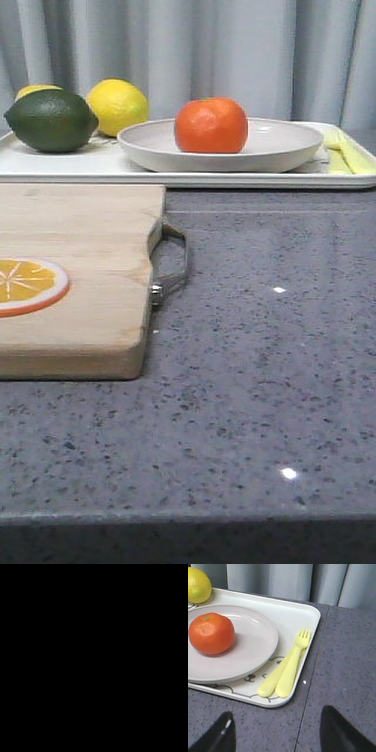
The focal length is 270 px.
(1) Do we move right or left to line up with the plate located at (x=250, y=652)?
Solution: left
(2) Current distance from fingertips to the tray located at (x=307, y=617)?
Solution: 43.6 cm
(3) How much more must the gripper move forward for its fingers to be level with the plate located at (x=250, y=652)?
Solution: 32.7 cm
